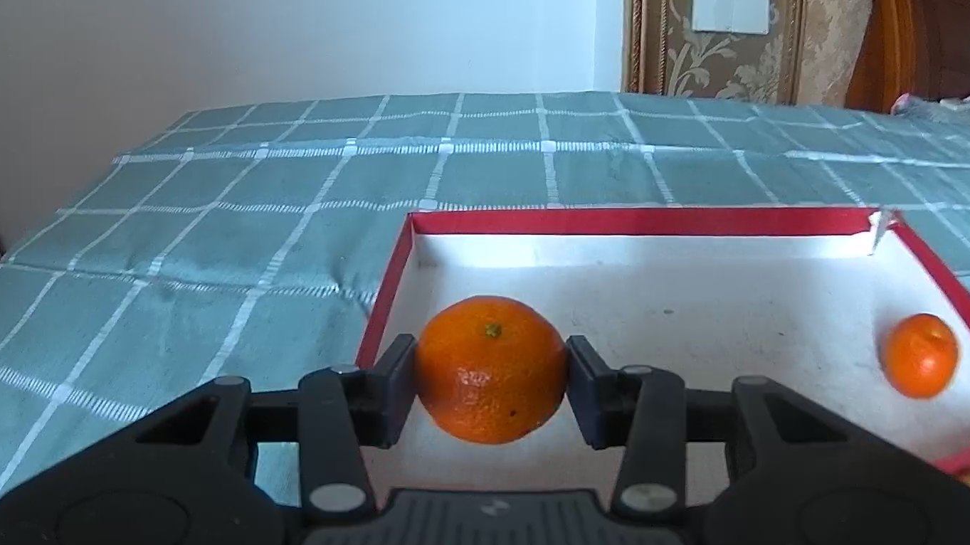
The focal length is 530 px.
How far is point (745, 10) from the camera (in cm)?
80.7
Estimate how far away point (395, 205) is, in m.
0.38
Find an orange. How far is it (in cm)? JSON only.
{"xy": [490, 358], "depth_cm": 12.7}
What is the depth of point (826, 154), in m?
0.46
